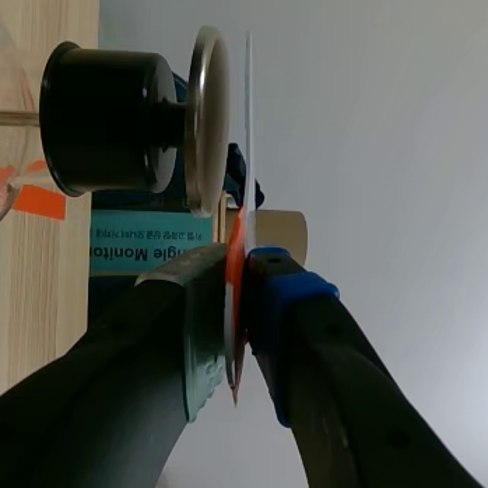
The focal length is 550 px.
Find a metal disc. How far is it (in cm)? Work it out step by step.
Pixel: (209, 116)
Edges: (204, 216), (210, 27)
Apparent size = sqrt((210 - 204)^2 + (216 - 27)^2) = 189 px
True size: about 4.5 cm
Distance = focal length * true size / apparent size = 550 * 4.5 / 189 = 13.1 cm
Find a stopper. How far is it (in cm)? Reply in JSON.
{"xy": [111, 118], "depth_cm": 12.5}
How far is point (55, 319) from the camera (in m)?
0.42
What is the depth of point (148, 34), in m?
0.88
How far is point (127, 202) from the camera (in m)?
0.57
